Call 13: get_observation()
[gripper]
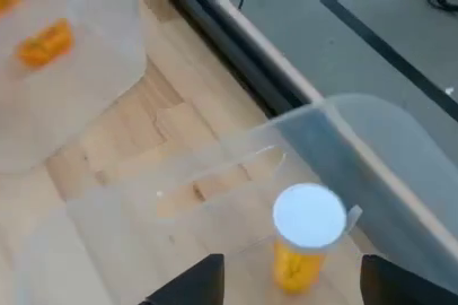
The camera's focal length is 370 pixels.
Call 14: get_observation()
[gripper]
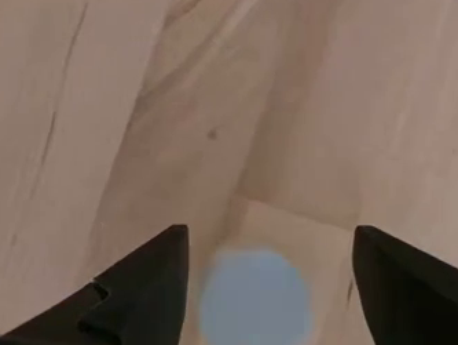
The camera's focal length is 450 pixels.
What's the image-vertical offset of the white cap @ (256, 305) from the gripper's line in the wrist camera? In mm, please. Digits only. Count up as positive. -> -41
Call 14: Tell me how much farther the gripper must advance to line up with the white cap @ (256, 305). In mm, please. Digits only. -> 27
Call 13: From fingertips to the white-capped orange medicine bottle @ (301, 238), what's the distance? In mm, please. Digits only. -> 13
